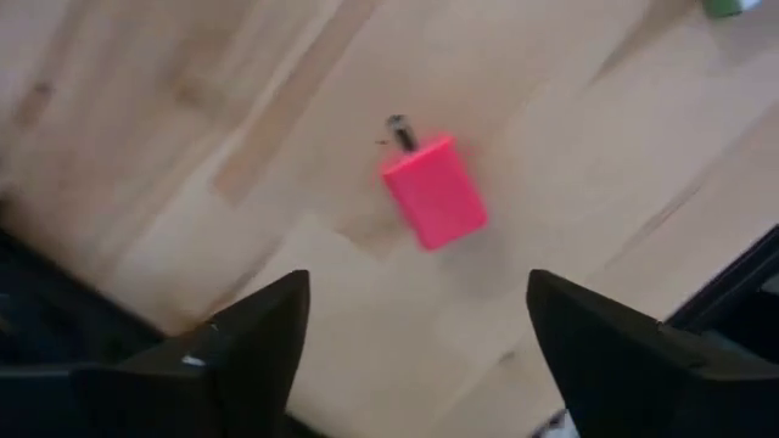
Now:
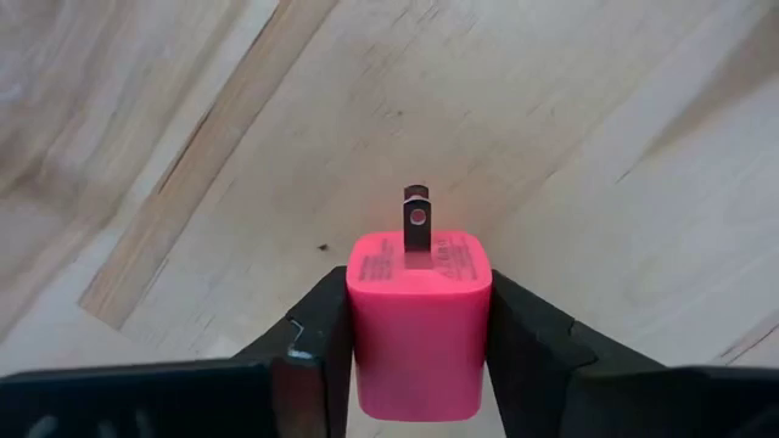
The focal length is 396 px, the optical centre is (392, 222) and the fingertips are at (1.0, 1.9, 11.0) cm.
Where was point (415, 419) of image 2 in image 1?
[452, 235]
